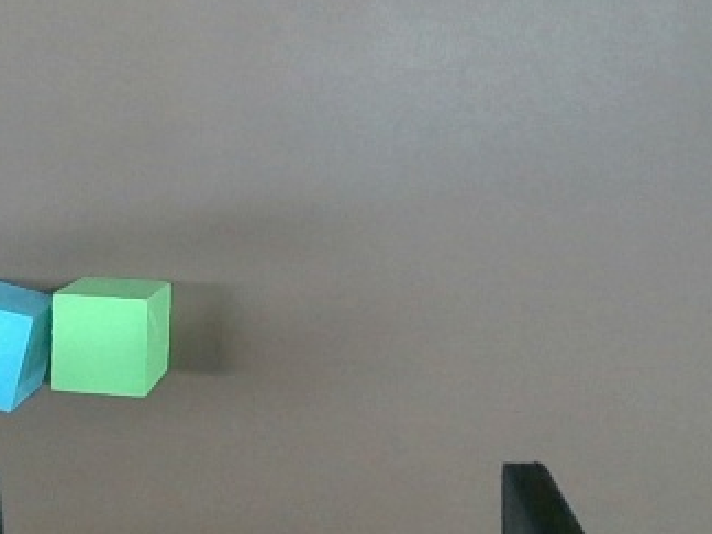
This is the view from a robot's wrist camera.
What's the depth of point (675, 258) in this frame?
577 mm
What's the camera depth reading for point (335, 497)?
600 mm
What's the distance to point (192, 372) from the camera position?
584 mm
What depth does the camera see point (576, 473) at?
600 mm
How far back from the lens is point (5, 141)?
556 mm
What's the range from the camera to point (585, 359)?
587 mm
